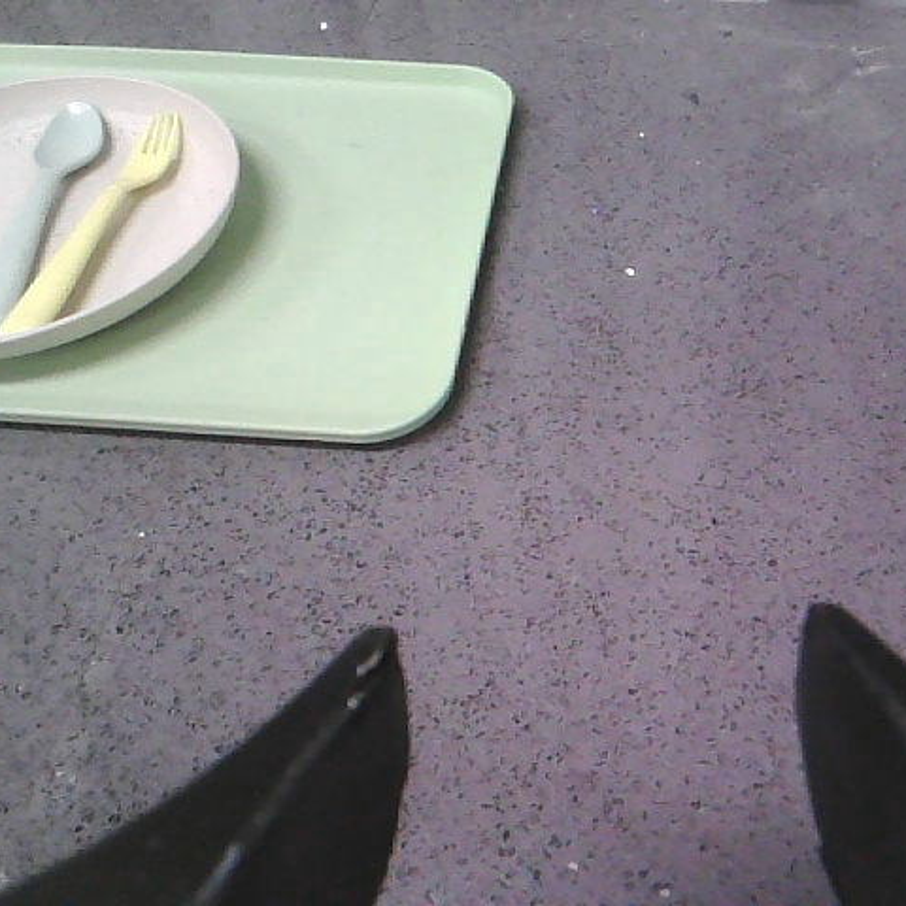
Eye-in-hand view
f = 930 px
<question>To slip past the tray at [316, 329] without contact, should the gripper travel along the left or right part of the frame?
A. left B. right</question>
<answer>B. right</answer>
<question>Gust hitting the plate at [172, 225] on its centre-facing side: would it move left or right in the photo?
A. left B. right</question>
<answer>A. left</answer>
